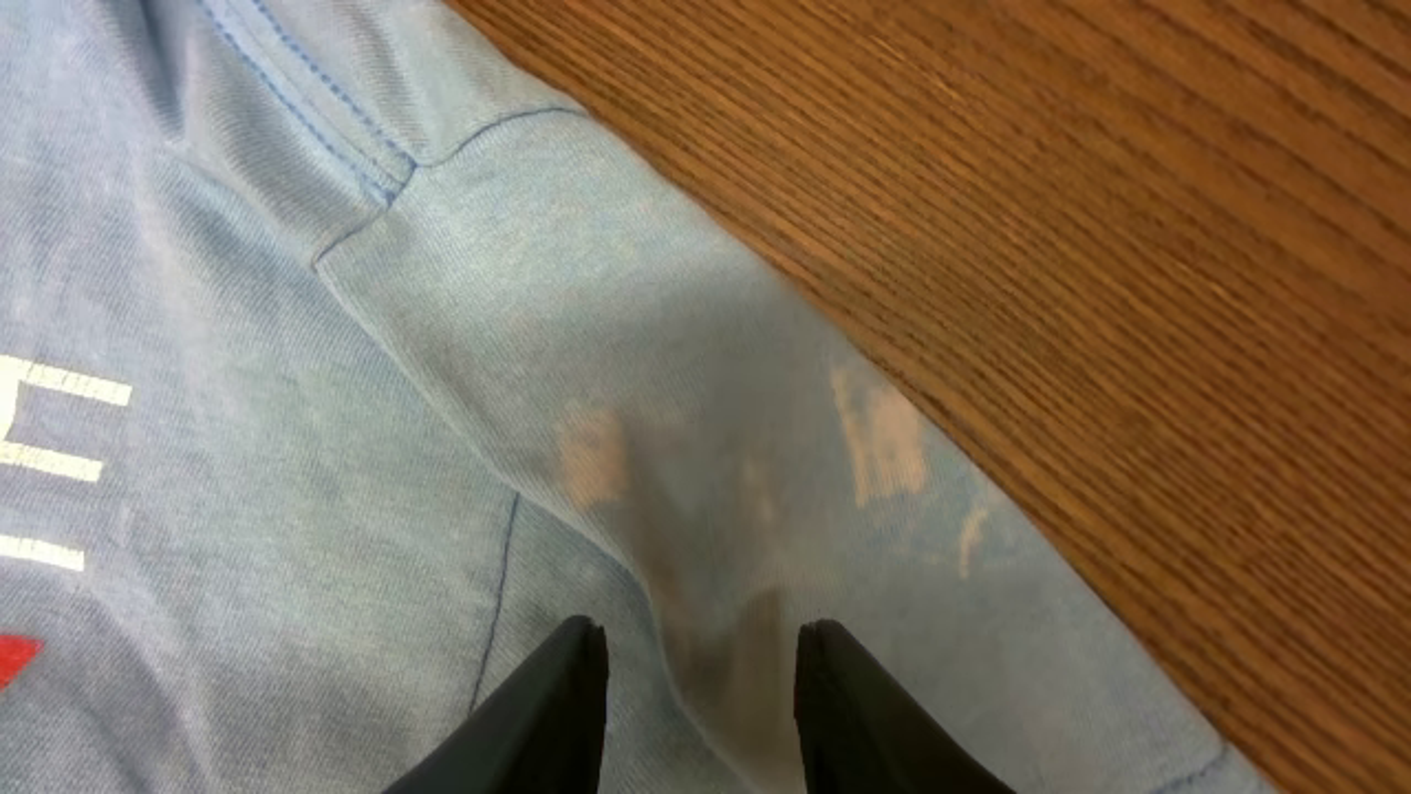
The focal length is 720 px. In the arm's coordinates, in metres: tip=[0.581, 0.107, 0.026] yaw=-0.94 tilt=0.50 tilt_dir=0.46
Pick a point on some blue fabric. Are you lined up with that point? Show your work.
Blue fabric: at (428, 404)
Going straight down, the gripper lands at: (686, 616)
Offset right in the picture ≈ -0.043 m
Offset up in the picture ≈ 0.034 m
Picture right, in the arm's axes = (cos(yaw), sin(yaw)) = (cos(-0.94), sin(-0.94)) = (0.590, -0.808)
Picture up, in the arm's axes = (-sin(yaw), cos(yaw)) = (0.808, 0.590)
Move = offset right × picture right + offset up × picture up = -0.043 × (0.590, -0.808) + 0.034 × (0.808, 0.590) = (0.002, 0.055) m
New position = tip + move = (0.581, 0.107) + (0.002, 0.055) = (0.583, 0.162) m
Distance to move = √(0.002² + 0.055²) = 0.055 m
Lined up (within 0.02 m)? 0.055 ≥ 0.02, so no
